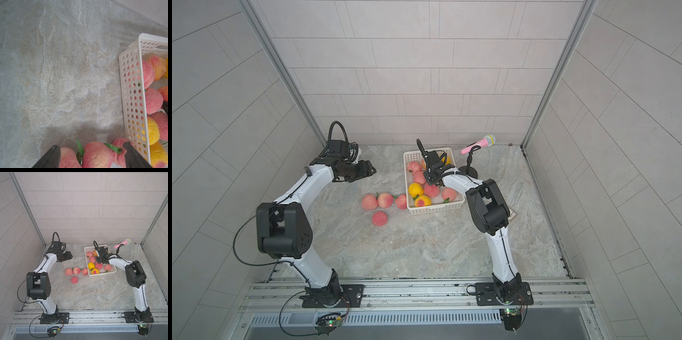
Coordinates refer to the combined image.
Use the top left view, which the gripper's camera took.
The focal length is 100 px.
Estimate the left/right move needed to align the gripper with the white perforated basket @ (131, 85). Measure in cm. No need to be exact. right: 9 cm
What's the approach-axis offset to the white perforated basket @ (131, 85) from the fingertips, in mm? 164 mm
